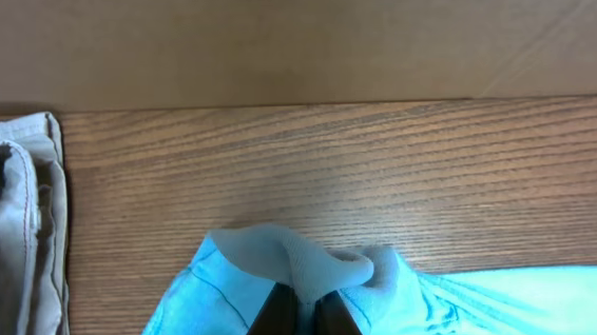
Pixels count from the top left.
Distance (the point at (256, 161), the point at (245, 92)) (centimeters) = 5
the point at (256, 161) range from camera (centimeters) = 25
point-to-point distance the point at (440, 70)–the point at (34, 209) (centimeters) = 26
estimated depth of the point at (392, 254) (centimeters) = 22
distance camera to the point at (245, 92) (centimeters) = 24
